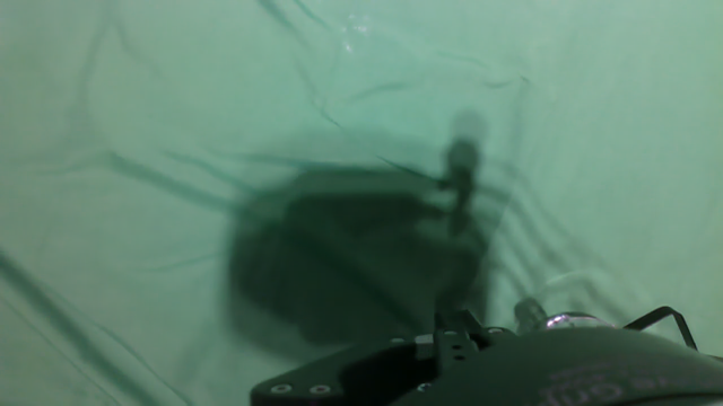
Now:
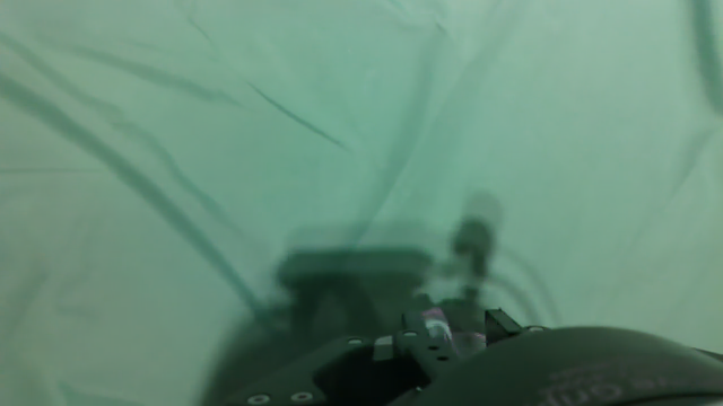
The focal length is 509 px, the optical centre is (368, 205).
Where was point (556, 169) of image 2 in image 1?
[634, 174]
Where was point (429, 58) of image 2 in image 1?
[519, 105]
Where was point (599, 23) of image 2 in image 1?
[658, 47]
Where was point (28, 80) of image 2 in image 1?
[212, 186]
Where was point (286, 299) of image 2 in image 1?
[430, 312]
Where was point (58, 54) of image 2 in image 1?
[230, 162]
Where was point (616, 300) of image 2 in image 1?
[693, 267]
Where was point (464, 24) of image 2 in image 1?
[544, 72]
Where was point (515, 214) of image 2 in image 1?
[604, 216]
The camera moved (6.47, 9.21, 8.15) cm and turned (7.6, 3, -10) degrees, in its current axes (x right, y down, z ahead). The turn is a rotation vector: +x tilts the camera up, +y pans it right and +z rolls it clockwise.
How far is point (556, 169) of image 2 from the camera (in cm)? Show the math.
In image 1: (634, 174)
Lens distortion: small
With the camera's turn undone = (634, 174) rotated by (-7.6, -3, 10) degrees = (598, 285)
Shift in y = 285 - 169 = 116 px
Pixels from centre = 285 - 205 = 80 px
Depth = (focal length × move down - pixels from centre × move ahead) / shift = (509 × 9.21 - 80 × 8.15) / 116 = (4687.89 - 652) / 116 = 4035.89 / 116 = 34.8 cm
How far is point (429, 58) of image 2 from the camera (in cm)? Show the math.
In image 1: (519, 105)
Lens distortion: small
With the camera's turn undone = (519, 105) rotated by (-7.6, -3, 10) degrees = (497, 199)
Shift in y = 199 - 58 = 141 px
Pixels from centre = 199 - 205 = -6 px
Depth = (focal length × move down - pixels from centre × move ahead) / shift = (509 × 9.21 - (-6) × 8.15) / 141 = (4687.89 - (-48.9)) / 141 = 4736.79 / 141 = 33.6 cm
